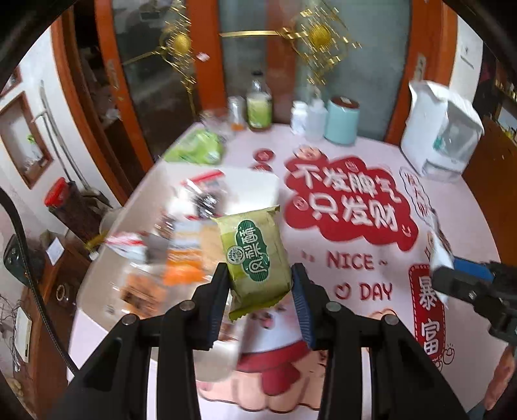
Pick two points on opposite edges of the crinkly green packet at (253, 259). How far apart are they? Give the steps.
Actual size ≈ 6.1 cm
Edges: (245, 212), (262, 308)
Apparent size = √((262 − 245)² + (308 − 212)²) = 97 px
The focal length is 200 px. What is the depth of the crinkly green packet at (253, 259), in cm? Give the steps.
Distance = focal length × actual size ÷ apparent size = 200 × 6.1 ÷ 97 = 12.6 cm
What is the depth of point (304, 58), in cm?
44.6
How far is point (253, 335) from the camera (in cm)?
25.1
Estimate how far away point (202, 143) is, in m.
0.47
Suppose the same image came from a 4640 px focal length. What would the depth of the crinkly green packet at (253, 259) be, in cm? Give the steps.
Distance = focal length × actual size ÷ apparent size = 4640 × 6.1 ÷ 97 = 291.8 cm
